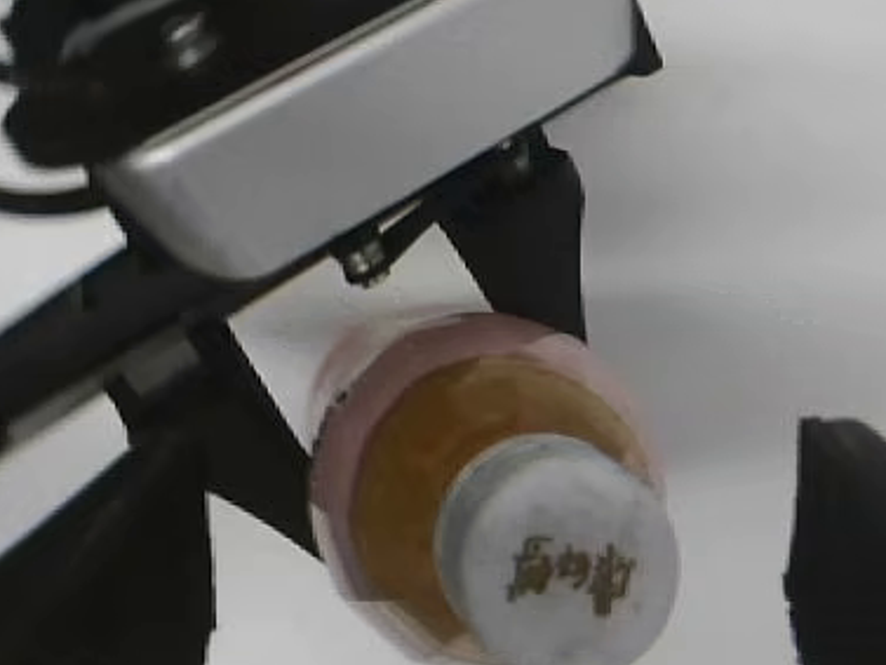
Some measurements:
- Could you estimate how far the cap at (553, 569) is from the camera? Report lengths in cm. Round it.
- 15 centimeters
